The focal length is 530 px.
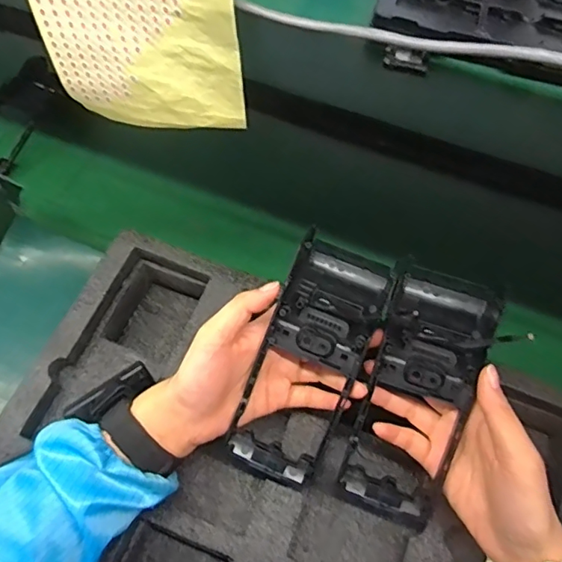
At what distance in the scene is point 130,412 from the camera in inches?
14.73

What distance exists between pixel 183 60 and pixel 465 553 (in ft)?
1.36

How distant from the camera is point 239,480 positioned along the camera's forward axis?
1.419 feet

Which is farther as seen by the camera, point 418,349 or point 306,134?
point 306,134

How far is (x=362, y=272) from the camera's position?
423 mm

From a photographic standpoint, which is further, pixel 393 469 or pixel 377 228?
pixel 377 228

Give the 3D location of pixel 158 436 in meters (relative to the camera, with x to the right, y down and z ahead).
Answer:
(-0.086, 0.110, 0.373)

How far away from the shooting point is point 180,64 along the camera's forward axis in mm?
335

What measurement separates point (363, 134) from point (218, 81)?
416 millimetres

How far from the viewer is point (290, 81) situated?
92.4 centimetres

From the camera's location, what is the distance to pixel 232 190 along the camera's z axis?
2.494 feet

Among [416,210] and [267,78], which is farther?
[267,78]

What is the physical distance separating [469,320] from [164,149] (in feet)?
1.67

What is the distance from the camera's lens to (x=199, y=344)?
0.37 m

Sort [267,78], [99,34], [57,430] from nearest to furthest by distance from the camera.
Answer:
[99,34], [57,430], [267,78]

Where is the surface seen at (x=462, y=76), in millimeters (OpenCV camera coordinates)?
(296, -333, 861)

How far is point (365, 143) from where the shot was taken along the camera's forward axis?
28.37 inches

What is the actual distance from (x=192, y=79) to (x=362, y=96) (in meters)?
0.65

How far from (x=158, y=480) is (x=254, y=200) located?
46.9 cm

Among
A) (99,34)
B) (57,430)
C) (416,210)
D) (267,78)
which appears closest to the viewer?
(99,34)

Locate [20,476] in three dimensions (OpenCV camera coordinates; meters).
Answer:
(-0.183, 0.137, 0.371)

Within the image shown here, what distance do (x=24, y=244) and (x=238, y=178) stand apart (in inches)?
11.78

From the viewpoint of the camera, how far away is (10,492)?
0.36 meters
